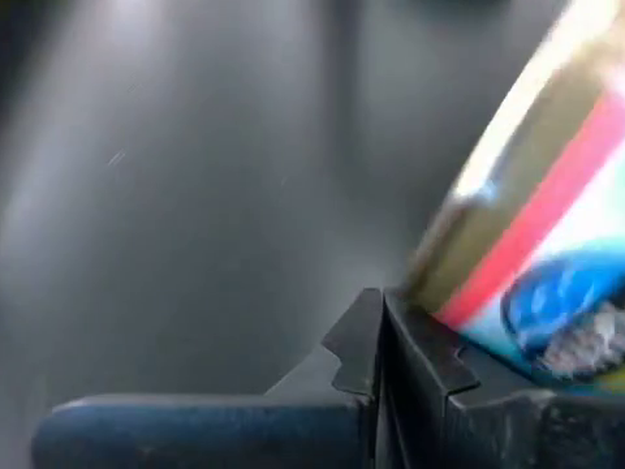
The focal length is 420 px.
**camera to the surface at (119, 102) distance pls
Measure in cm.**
The depth is 13.6 centimetres.

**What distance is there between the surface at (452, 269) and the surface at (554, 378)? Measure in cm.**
Estimated: 2.5 centimetres.

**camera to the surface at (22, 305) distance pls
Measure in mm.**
Around 107 millimetres.

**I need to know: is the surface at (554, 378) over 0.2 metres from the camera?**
No.

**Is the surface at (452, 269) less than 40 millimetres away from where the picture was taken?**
No.

